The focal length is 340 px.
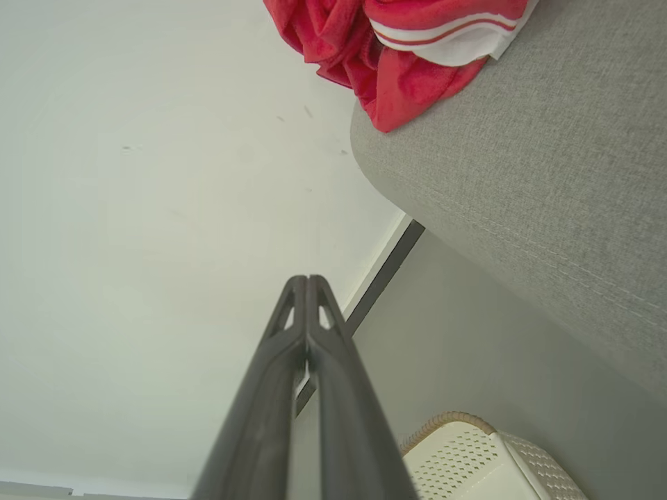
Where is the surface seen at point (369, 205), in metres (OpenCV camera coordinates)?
(0.072, -0.089, 0.696)

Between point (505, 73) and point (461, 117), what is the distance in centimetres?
3.9

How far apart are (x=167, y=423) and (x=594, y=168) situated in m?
0.999

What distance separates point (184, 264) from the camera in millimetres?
652

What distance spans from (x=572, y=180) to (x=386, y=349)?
24.13 inches

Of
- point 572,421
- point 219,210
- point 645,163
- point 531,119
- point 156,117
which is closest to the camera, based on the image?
point 645,163

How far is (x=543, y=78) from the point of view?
0.642 ft

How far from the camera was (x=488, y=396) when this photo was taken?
507 mm

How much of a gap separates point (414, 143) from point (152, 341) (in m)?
0.687

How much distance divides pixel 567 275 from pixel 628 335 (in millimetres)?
40

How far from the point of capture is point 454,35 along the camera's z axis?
0.728 feet

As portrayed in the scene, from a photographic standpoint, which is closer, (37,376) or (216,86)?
(216,86)

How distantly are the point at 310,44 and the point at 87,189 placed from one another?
480 millimetres

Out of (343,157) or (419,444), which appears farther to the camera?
(343,157)

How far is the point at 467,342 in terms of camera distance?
57.3cm

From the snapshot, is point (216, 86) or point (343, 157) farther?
point (343, 157)

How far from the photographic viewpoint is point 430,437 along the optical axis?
1.368ft

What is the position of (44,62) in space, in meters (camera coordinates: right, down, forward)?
(-0.412, -0.269, 0.463)

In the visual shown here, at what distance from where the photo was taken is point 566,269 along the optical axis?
0.182m

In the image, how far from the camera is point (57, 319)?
24.93 inches

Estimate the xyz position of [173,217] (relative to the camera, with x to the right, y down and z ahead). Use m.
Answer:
(-0.293, -0.059, 0.608)

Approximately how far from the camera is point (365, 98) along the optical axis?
0.363 metres

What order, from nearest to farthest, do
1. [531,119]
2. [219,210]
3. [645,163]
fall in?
[645,163] → [531,119] → [219,210]
